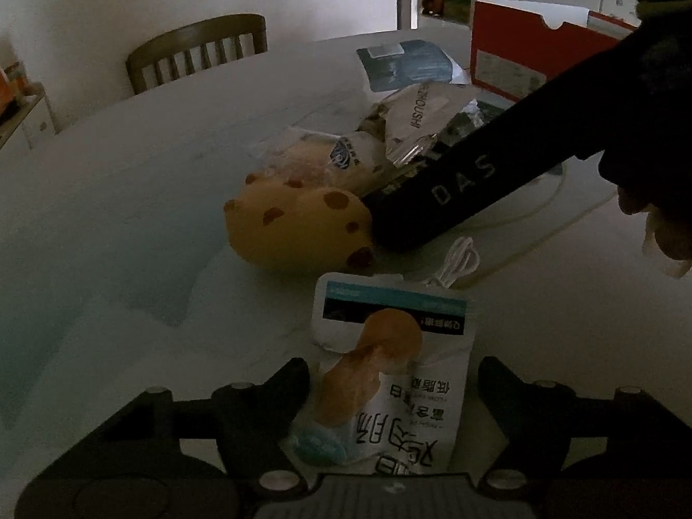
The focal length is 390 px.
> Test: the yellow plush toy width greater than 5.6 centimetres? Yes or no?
no
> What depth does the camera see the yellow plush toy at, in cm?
~16.8 centimetres
